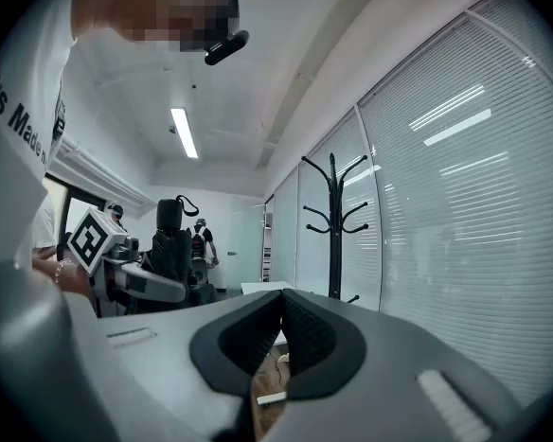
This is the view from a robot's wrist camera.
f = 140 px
Prompt: Between the spot at (257, 190) and the coat rack at (333, 231), which is further from where the shot was taken?
Response: spot at (257, 190)

Prompt: Which one's nearer, the spot at (222, 161) or the spot at (246, 145)?
Response: spot at (246, 145)

Prompt: closer to camera: the spot at (401, 255) or the spot at (284, 217)?
Response: spot at (401, 255)

Prompt: Which is closer to where the photo was taken from, the spot at (286, 276) or the spot at (355, 158)?
Response: spot at (355, 158)

Prompt: Can you estimate how far the coat rack at (333, 231) is from the spot at (222, 161) (centimeters)? Digits only.
Response: 439

Prompt: How distant is the spot at (355, 158) from the spot at (246, 145) (centimeters)? Digits only.
Response: 316

Prompt: Measure the spot at (284, 217) to the spot at (401, 255), straight line. I need it in centimeters. Digits only.
Response: 218

Prompt: Please determine how far apart the spot at (286, 276) and the spot at (257, 190) are. I need it in centimeters. Digits only.
Response: 284

